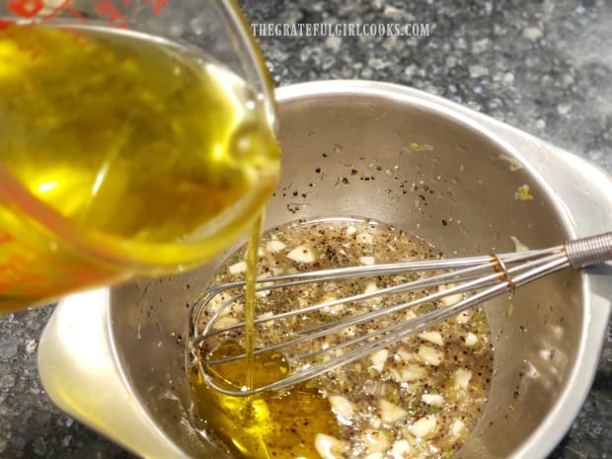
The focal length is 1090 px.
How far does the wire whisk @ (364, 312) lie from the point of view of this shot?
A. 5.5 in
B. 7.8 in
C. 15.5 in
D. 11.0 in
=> C
